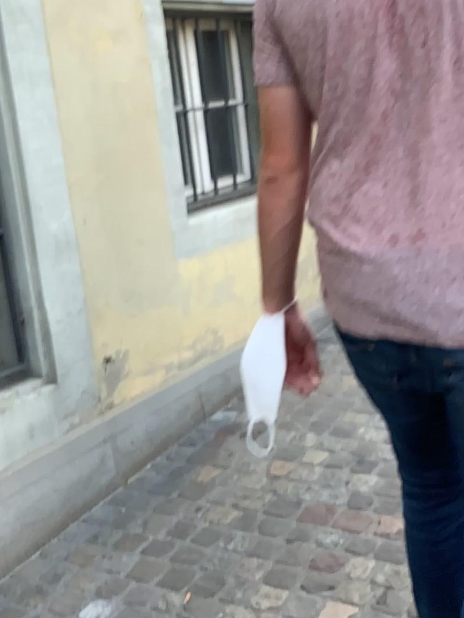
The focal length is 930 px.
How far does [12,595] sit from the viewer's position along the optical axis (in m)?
2.57

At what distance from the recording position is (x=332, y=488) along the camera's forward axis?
2.86 meters

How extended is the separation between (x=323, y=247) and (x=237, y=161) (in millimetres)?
2582

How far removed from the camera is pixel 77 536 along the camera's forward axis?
282cm

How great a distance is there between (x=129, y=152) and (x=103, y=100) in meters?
0.19

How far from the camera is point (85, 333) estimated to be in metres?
2.98

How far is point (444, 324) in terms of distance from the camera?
1.35 m

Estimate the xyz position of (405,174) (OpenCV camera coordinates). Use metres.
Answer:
(0.25, -0.20, 1.33)

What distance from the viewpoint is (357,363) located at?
4.98 feet

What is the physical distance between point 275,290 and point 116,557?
4.36 ft

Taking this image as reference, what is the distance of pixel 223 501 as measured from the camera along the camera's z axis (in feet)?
9.49

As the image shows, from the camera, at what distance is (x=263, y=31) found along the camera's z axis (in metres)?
1.42

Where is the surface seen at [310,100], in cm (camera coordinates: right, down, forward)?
(12, -32, 141)

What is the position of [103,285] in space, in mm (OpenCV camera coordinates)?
(-422, -77, 3099)

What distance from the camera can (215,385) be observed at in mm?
3521
